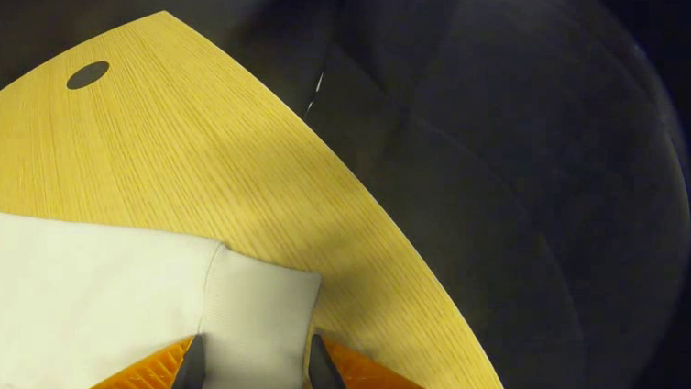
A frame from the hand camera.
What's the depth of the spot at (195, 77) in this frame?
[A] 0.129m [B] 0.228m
B
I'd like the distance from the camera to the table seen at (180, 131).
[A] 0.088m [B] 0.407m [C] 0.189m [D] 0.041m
C
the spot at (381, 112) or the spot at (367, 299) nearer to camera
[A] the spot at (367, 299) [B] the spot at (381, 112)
A
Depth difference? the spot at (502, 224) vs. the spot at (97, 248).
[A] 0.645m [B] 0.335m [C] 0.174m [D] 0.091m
B
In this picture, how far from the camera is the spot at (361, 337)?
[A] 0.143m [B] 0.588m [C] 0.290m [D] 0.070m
A
